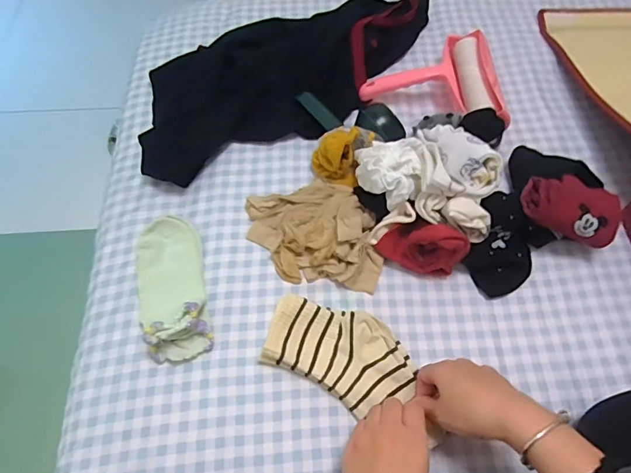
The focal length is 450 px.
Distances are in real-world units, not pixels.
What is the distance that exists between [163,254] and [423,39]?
541 mm

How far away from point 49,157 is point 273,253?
133.3 cm

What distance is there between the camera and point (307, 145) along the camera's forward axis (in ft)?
2.048

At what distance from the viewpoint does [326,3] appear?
78.2 cm

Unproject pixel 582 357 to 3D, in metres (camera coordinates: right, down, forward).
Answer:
(0.293, 0.133, 0.493)

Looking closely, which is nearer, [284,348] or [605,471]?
[605,471]

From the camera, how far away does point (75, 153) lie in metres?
1.580

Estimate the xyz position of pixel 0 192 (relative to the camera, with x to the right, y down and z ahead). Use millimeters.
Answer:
(-989, -137, 1411)

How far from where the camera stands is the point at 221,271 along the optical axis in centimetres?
53.1

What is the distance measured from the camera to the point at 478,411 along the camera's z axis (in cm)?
36.8

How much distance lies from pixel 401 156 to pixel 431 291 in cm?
16.1

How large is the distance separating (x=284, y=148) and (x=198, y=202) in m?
0.141

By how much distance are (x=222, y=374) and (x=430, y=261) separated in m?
0.262

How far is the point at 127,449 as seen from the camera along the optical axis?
17.25 inches

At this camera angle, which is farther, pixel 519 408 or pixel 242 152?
pixel 242 152

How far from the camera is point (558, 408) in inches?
18.52

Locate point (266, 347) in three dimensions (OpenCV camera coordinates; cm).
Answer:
(-5.0, 11.3, 45.9)

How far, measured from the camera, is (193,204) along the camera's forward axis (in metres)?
0.577

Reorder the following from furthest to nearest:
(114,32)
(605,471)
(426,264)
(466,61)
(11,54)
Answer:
(114,32) → (11,54) → (466,61) → (426,264) → (605,471)

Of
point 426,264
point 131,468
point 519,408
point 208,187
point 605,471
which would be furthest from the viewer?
point 208,187

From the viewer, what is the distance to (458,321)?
0.509 metres

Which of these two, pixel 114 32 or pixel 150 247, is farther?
pixel 114 32

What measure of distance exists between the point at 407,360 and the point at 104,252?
379mm
